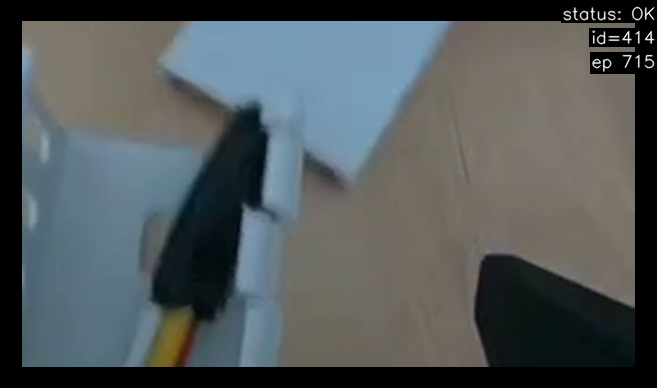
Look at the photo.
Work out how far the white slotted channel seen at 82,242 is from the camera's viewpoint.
16.3 cm.

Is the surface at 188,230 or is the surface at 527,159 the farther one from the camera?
The surface at 527,159.

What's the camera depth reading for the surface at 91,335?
15.8 cm.

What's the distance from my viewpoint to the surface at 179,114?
17.4 cm.

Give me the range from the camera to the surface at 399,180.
17.7 cm.

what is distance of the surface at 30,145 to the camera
16.6 cm.

